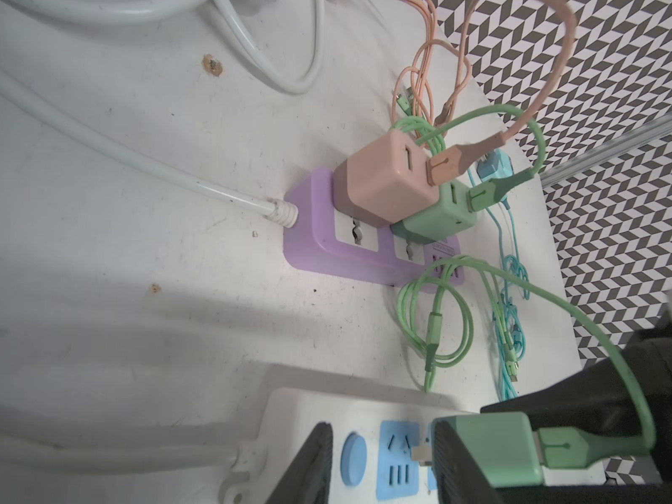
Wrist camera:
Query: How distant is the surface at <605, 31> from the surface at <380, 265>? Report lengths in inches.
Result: About 26.0 inches, straight-line.
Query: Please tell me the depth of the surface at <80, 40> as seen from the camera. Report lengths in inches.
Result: Looks like 5.7 inches.
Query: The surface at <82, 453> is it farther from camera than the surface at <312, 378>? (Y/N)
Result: N
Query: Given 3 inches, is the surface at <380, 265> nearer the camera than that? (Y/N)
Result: N
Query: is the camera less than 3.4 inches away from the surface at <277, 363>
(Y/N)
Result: N
